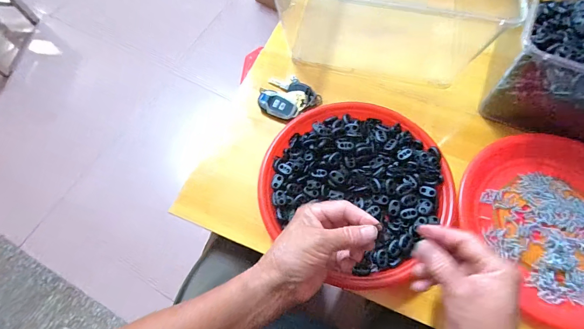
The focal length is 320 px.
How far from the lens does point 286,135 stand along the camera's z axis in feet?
1.426

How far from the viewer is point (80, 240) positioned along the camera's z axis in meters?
0.956

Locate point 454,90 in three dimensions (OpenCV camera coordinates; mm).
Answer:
(265, -119, 520)

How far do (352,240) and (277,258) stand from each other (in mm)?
70

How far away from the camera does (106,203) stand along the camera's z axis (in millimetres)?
1036

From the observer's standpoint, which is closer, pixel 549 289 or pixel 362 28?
pixel 549 289

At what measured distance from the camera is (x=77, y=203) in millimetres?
993

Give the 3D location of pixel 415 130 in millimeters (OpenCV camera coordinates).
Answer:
(168, -46, 434)

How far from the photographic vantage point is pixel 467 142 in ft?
1.596

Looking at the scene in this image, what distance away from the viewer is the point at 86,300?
837 mm

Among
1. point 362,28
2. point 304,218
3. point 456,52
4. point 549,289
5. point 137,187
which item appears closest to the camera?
point 304,218

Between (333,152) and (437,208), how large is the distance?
144mm

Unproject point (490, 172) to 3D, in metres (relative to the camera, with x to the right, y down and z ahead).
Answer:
(0.260, 0.011, 0.420)

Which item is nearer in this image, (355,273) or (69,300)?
(355,273)

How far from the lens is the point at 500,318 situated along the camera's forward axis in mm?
262

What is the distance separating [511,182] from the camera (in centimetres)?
42.4

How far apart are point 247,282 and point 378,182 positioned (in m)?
0.209

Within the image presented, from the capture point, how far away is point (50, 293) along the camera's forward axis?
85.1 cm

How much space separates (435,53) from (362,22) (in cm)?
13.3

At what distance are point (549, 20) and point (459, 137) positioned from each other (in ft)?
0.657

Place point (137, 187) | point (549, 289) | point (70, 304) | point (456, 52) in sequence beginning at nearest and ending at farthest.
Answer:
1. point (549, 289)
2. point (456, 52)
3. point (70, 304)
4. point (137, 187)

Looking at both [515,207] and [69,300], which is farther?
[69,300]

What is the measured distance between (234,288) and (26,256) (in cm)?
93.3
